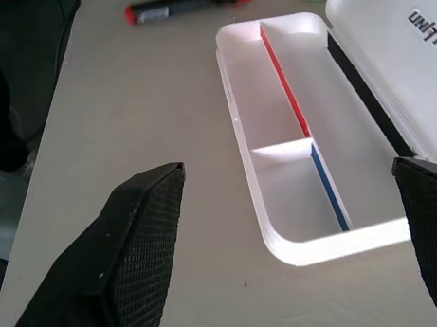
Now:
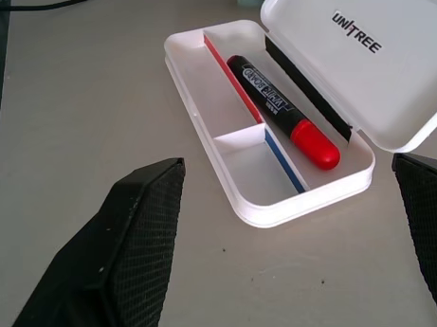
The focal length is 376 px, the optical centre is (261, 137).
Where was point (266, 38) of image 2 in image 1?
[329, 35]
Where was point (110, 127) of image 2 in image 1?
[149, 124]
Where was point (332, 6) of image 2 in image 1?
[410, 2]
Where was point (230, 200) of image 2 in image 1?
[260, 225]
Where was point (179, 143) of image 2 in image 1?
[219, 151]
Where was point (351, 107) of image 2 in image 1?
[419, 129]
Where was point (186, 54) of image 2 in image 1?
[238, 48]
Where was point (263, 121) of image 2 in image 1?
[310, 135]
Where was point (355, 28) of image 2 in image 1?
[436, 32]
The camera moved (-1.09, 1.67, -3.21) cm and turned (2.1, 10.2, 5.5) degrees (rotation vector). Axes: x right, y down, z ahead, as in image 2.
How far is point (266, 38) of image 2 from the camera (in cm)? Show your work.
In image 1: (329, 35)
Lens distortion: small
Without the rotation = (329, 35) rotated by (-2.1, -10.2, -5.5) degrees = (252, 48)
Disparity in x = 252 - 266 = -14 px
Pixels from centre = 252 - 261 = -9 px
Depth = (focal length * move right - pixels from centre * move ahead) / disparity = (376 * (-1.09) - (-9) * (-3.21)) / (-14) = (-409.84 - 28.89) / (-14) = -438.73 / (-14) = 31.3 cm
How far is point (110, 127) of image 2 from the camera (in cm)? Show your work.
In image 1: (149, 124)
Lens distortion: small
Without the rotation = (149, 124) rotated by (-2.1, -10.2, -5.5) degrees = (71, 152)
Disparity in x = 71 - 110 = -39 px
Pixels from centre = 71 - 261 = -190 px
Depth = (focal length * move right - pixels from centre * move ahead) / disparity = (376 * (-1.09) - (-190) * (-3.21)) / (-39) = (-409.84 - 609.9) / (-39) = -1019.74 / (-39) = 26.1 cm
